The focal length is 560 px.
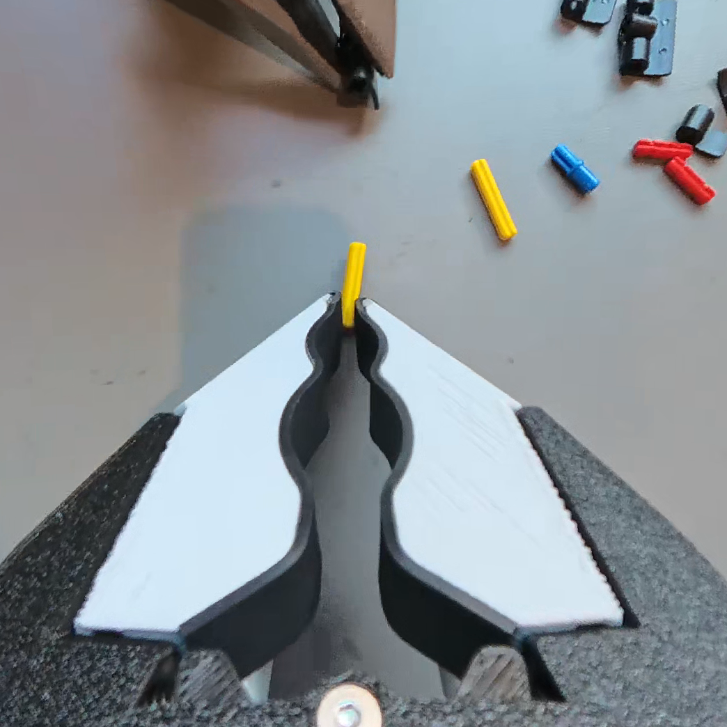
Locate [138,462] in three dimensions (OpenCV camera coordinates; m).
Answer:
(-0.034, 0.015, 0.084)

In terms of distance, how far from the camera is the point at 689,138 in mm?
160

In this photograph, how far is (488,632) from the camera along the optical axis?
65mm

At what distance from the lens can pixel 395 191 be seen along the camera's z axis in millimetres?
160

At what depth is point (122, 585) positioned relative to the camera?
6.7cm

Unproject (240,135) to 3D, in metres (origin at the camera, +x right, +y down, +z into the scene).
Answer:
(-0.035, -0.065, 0.159)

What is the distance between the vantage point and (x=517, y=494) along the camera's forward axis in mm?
81

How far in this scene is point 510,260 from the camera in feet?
0.522

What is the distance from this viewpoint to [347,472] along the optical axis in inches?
5.96

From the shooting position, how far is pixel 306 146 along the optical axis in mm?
160

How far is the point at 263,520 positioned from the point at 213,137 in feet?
0.404

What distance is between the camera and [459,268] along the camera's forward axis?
0.520 feet

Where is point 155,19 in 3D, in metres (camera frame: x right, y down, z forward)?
(-0.061, -0.100, 0.162)
